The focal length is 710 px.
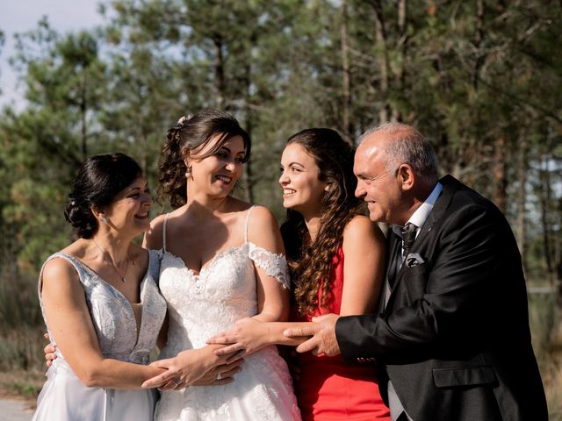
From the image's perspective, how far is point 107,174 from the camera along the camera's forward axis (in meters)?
3.49

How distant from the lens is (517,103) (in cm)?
848

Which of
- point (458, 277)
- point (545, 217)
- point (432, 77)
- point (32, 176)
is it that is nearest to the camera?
point (458, 277)

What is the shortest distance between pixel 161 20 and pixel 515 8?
32.1 feet

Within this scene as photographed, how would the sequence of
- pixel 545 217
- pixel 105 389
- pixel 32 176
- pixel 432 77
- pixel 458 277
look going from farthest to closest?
1. pixel 545 217
2. pixel 32 176
3. pixel 432 77
4. pixel 105 389
5. pixel 458 277

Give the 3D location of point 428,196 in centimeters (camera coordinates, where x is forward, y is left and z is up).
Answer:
(328, -68, 7)

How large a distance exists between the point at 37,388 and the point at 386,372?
17.7ft

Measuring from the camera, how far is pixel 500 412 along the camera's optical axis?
2.95 metres

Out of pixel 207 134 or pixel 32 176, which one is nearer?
pixel 207 134

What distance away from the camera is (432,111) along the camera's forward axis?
943 cm

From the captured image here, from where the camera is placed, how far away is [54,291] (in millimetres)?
3299

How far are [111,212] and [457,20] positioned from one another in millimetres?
8634

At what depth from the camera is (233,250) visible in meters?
3.79

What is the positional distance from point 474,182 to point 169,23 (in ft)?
32.4

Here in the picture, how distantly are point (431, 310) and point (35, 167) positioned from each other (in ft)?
57.4

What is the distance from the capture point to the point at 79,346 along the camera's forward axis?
3.28 meters

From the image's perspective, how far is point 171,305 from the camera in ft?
12.4

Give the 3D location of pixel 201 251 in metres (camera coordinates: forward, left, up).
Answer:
(3.91, 0.44, -0.22)

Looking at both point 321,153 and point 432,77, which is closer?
point 321,153

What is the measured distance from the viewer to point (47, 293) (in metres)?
3.33

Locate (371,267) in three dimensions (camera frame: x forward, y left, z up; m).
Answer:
(3.59, -0.46, -0.29)

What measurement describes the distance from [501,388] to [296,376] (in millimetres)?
1200
